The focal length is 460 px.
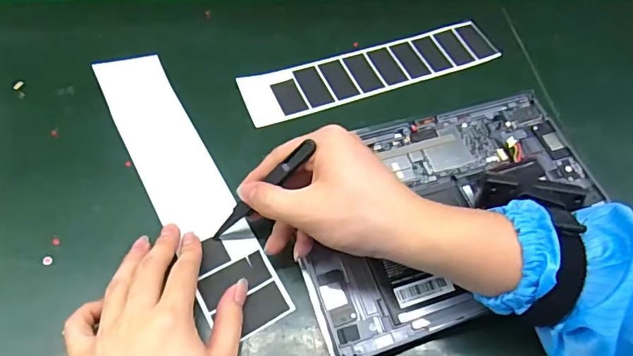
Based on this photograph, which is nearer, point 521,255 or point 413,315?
point 521,255

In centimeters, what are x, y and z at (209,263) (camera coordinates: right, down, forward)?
(-7.8, 6.3, 33.5)

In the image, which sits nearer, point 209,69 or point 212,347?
point 212,347

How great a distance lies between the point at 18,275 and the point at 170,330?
0.450 ft

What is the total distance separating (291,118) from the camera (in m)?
0.412

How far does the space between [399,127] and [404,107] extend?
0.040 meters

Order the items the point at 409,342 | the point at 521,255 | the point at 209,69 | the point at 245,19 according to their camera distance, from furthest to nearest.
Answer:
the point at 245,19 > the point at 209,69 > the point at 409,342 > the point at 521,255

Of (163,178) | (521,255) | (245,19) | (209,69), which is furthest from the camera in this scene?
(245,19)

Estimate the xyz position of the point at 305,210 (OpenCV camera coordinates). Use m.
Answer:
(-0.007, 0.020, 0.275)

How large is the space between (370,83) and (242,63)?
0.125m

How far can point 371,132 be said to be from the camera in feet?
1.272

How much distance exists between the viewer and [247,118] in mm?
406

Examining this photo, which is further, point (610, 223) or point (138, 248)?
point (138, 248)

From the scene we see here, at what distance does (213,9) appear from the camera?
479mm

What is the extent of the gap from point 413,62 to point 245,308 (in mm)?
289

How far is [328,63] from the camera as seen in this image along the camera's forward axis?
1.472 ft

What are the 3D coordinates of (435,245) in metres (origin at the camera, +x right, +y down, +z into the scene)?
(0.071, 0.040, 0.269)

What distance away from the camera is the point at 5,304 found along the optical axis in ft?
1.024

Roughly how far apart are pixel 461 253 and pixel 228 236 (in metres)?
0.171

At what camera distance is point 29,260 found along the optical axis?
0.329 metres

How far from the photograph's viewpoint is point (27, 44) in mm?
436

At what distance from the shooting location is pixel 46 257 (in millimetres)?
330

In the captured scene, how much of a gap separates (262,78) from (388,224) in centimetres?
22.1
